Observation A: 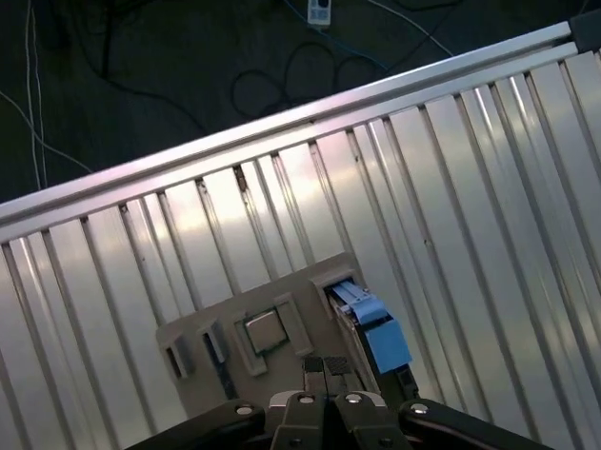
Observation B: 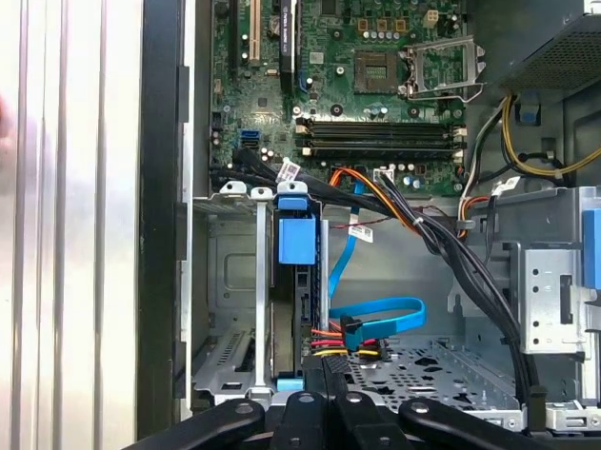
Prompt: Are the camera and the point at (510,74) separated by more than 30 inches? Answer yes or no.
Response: No

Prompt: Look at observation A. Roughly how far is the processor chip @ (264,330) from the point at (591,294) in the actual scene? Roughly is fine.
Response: 13 inches

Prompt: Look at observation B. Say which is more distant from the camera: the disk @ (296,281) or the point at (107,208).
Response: The point at (107,208)

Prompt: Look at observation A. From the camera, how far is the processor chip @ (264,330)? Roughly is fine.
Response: 14 inches

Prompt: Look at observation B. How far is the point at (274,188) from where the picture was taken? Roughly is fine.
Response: 12 inches

